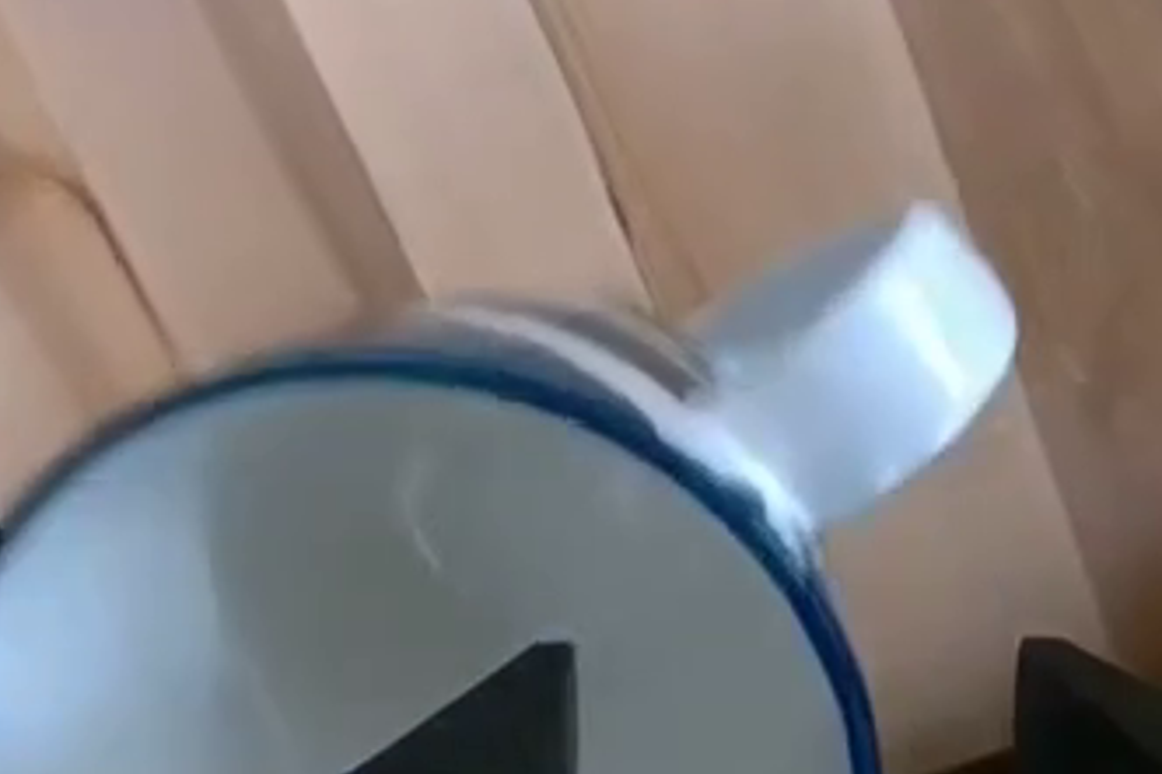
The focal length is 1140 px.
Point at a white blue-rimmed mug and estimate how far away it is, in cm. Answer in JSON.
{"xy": [194, 604], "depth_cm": 11.7}
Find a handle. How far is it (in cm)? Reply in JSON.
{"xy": [862, 348], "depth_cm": 9.9}
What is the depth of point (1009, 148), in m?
0.182
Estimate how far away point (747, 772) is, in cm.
10.7
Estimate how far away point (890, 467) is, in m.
0.102
